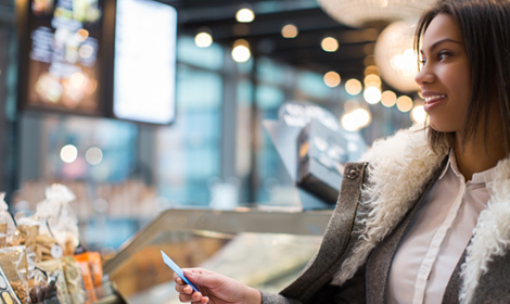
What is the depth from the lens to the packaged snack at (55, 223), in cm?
174.0
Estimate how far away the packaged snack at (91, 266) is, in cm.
181.2
